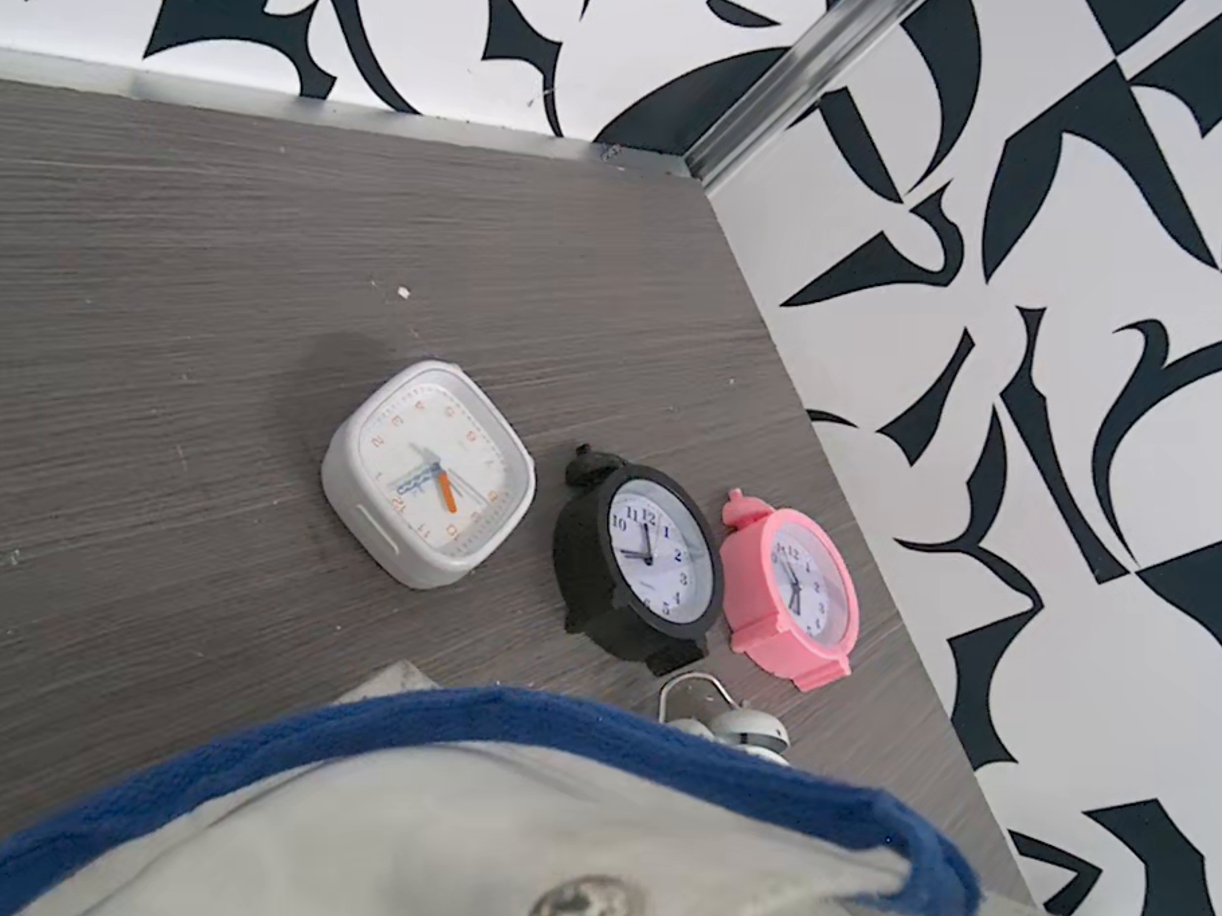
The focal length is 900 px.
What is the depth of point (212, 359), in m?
0.431
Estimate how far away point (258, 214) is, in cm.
48.4
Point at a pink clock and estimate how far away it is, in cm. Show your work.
Location: (792, 601)
Opposite edges: (788, 511), (788, 678)
Size in pixels = 678 − 511 = 167 px
Physical size ≈ 11.1 cm
Depth = focal length × physical size ÷ size in pixels = 900 × 11.1 ÷ 167 = 59.8 cm
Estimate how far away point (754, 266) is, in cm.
86.9
